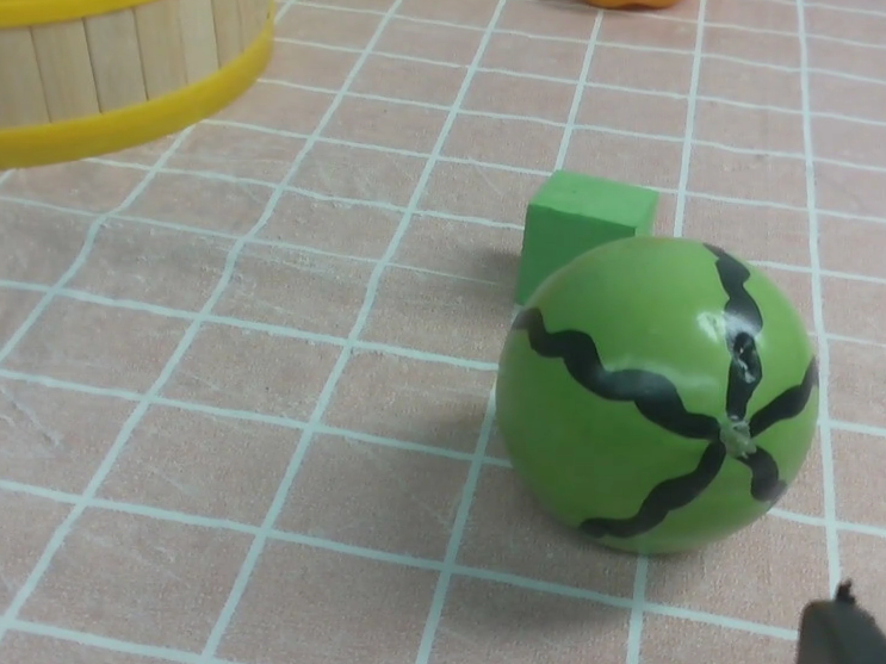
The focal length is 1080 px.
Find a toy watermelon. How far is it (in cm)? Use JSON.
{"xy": [656, 389], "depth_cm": 23.1}
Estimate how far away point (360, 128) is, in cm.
43.8
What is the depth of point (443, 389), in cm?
32.4
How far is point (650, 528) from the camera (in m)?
0.251
